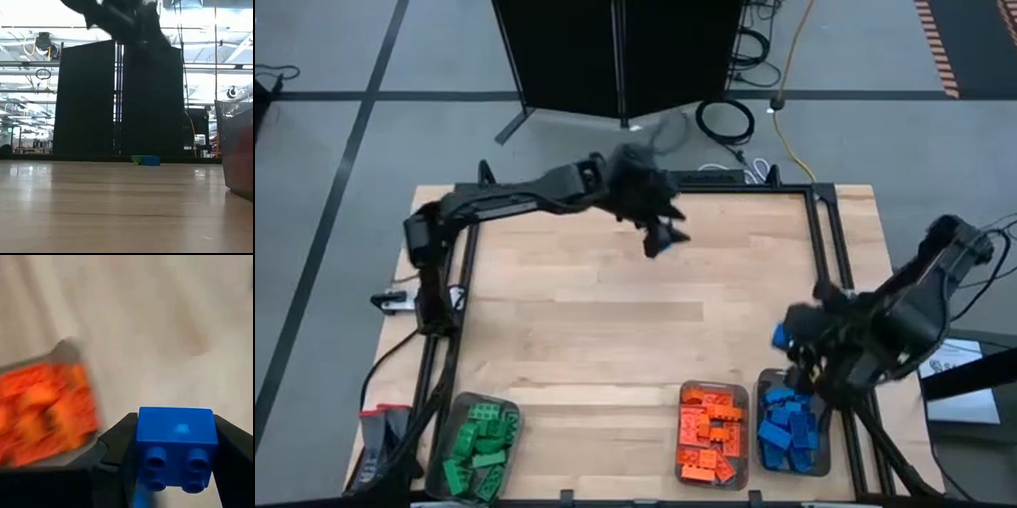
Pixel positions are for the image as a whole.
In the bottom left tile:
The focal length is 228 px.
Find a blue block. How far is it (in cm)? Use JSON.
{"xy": [177, 441], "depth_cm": 7.8}
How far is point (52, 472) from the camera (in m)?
0.03
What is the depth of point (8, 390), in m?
0.30
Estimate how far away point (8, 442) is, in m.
0.30
